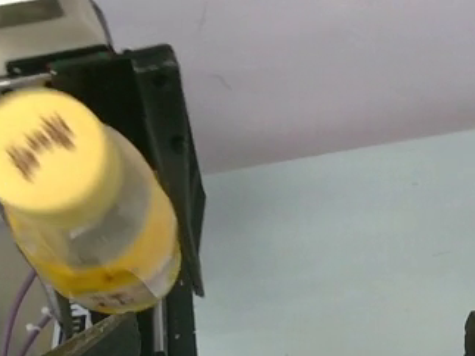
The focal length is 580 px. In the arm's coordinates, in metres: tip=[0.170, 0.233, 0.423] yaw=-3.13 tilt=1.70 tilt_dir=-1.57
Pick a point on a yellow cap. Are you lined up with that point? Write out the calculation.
Yellow cap: pixel (49, 161)
Going straight down, the gripper lands: below the image
Offset right in the image ~ -0.074 m
Offset up in the image ~ 0.048 m
Image right, in the arm's axes = (cos(yaw), sin(yaw)) = (cos(-3.13), sin(-3.13)) = (-1.000, -0.012)
Image up, in the arm's axes = (-sin(yaw), cos(yaw)) = (0.012, -1.000)
Move = offset right * image right + offset up * image up = -0.074 * (-1.000, -0.012) + 0.048 * (0.012, -1.000) = (0.075, -0.047) m
New position = tip + move = (0.170, 0.233) + (0.075, -0.047) = (0.245, 0.186) m
Length of the move = sqrt(0.075**2 + (-0.047)**2) = 0.089 m
Lined up (within 0.02 m)? 0.089 >= 0.02, so no
